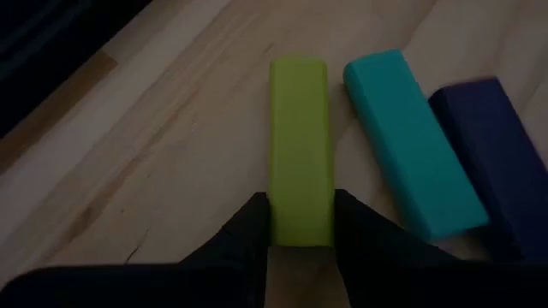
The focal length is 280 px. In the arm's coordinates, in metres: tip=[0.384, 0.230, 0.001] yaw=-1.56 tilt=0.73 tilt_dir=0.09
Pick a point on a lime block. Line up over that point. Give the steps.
Lime block: at (299, 150)
Spot straight below the gripper: (301, 204)
Error right in the image ≈ 0.000 m
Error up in the image ≈ 0.016 m
Image right, in the arm's axes = (cos(yaw), sin(yaw)) = (cos(-1.56), sin(-1.56)) = (0.011, -1.000)
Image up, in the arm's axes = (-sin(yaw), cos(yaw)) = (1.000, 0.011)
Move = error right × image right + error up × image up = 0.000 × (0.011, -1.000) + 0.016 × (1.000, 0.011) = (0.016, 0.000) m
Goal = tip + move = (0.384, 0.230) + (0.016, 0.000) = (0.400, 0.230) m
Distance to move = √(0.016² + 0.000²) = 0.016 m
Lined up already (within 0.02 m)? 0.016 < 0.02, so yes
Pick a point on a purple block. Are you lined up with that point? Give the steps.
Purple block: at (484, 146)
Spot straight below the gripper: (301, 204)
Error right in the image ≈ 0.063 m
Error up in the image ≈ 0.014 m
Image right, in the arm's axes = (cos(yaw), sin(yaw)) = (cos(-1.56), sin(-1.56)) = (0.011, -1.000)
Image up, in the arm's axes = (-sin(yaw), cos(yaw)) = (1.000, 0.011)
Move = error right × image right + error up × image up = 0.063 × (0.011, -1.000) + 0.014 × (1.000, 0.011) = (0.015, -0.063) m
Goal = tip + move = (0.384, 0.230) + (0.015, -0.063) = (0.399, 0.167) m
Distance to move = √(0.015² + (-0.063)²) = 0.065 m
Lined up (within 0.02 m)? 0.065 ≥ 0.02, so no
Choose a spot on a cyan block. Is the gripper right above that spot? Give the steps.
Cyan block: at (411, 154)
Spot straight below the gripper: (301, 204)
Error right in the image ≈ 0.038 m
Error up in the image ≈ 0.012 m
Image right, in the arm's axes = (cos(yaw), sin(yaw)) = (cos(-1.56), sin(-1.56)) = (0.011, -1.000)
Image up, in the arm's axes = (-sin(yaw), cos(yaw)) = (1.000, 0.011)
Move = error right × image right + error up × image up = 0.038 × (0.011, -1.000) + 0.012 × (1.000, 0.011) = (0.012, -0.038) m
Goal = tip + move = (0.384, 0.230) + (0.012, -0.038) = (0.396, 0.192) m
Distance to move = √(0.012² + (-0.038)²) = 0.040 m
Lined up (within 0.02 m)? 0.040 ≥ 0.02, so no
